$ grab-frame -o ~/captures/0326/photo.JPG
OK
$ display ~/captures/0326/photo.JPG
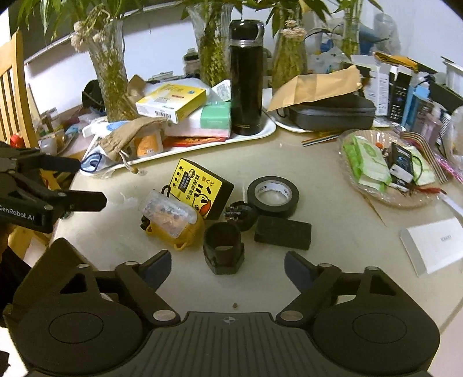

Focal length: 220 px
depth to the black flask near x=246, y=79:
36 centimeters.
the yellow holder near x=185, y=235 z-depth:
24 centimeters.
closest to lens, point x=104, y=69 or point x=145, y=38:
Point x=104, y=69.
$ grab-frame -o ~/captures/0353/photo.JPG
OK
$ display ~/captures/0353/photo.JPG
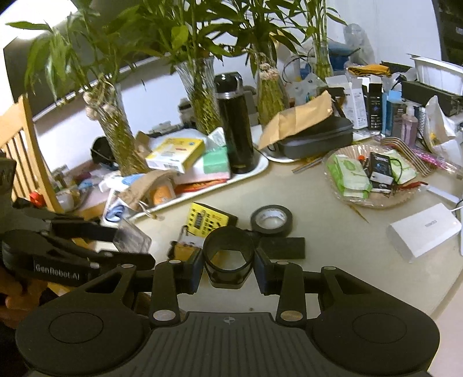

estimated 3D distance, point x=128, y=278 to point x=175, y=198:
41 centimeters.
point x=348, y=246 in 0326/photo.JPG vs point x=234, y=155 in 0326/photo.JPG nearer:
Point x=348, y=246 in 0326/photo.JPG.
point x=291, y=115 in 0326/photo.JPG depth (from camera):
42 centimeters.
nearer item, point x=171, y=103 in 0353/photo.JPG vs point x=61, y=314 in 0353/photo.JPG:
Point x=61, y=314 in 0353/photo.JPG.
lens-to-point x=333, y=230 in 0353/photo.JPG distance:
33 centimeters.
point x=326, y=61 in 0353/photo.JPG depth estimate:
60 centimeters.
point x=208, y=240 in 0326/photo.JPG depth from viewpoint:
22 centimeters.
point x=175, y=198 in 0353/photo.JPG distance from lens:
48 centimeters.
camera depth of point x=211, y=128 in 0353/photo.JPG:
58 centimeters.
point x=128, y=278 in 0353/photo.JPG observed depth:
8 centimeters.
